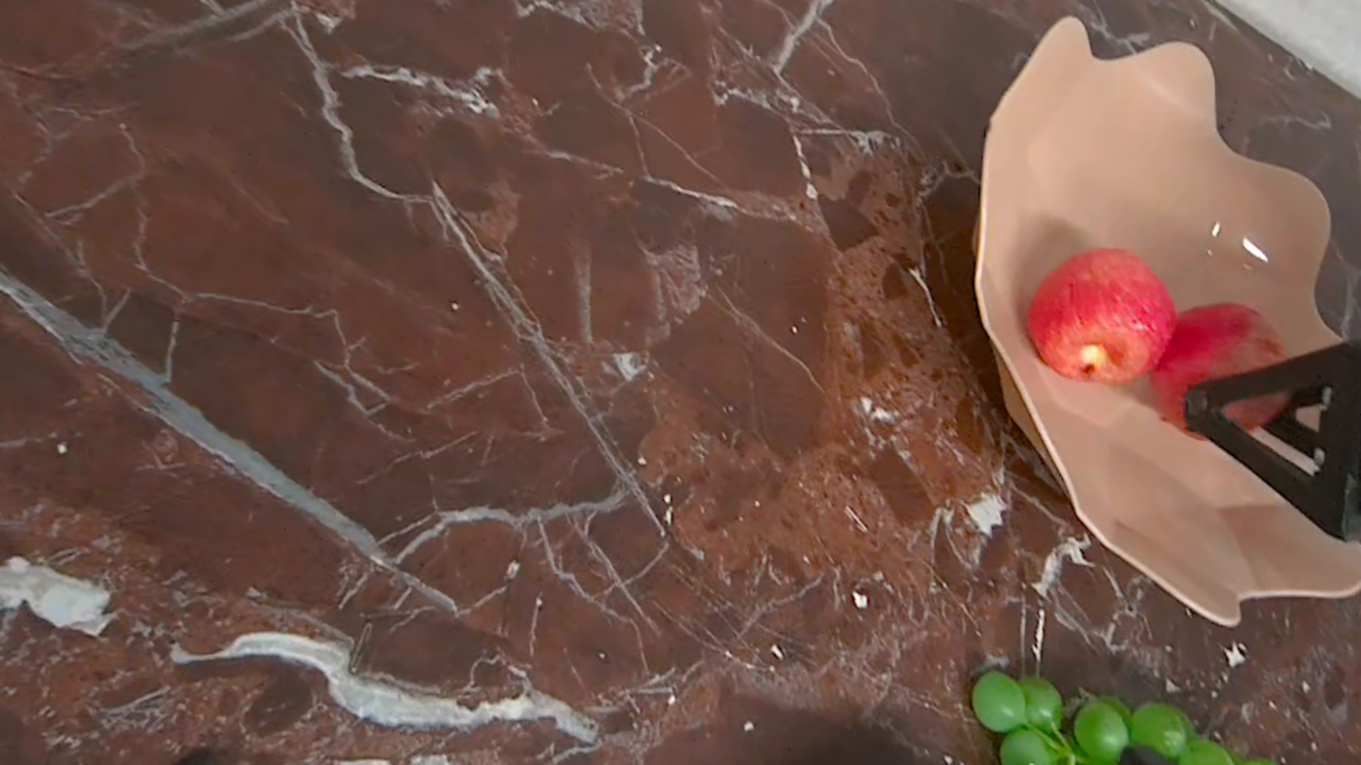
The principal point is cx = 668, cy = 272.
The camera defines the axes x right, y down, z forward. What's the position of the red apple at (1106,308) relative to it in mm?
(187, 12, 393)
